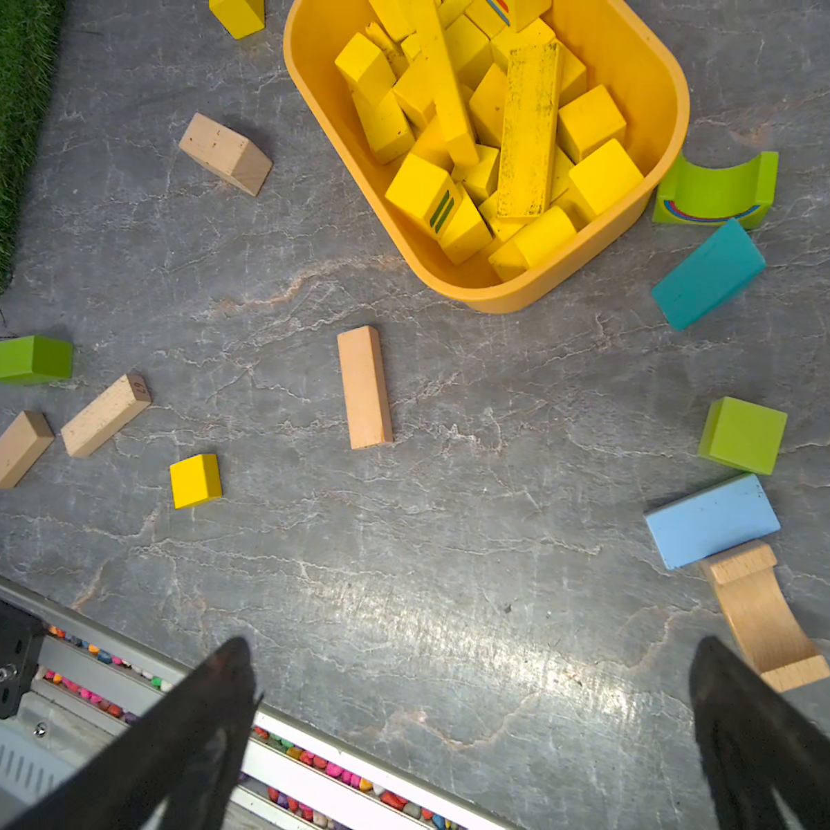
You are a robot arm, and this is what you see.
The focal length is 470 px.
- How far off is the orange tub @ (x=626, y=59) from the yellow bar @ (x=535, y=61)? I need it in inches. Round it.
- Roughly 2 inches.
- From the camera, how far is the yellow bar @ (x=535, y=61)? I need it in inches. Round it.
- Roughly 11 inches.
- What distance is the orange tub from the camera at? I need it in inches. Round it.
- I'd say 10 inches.
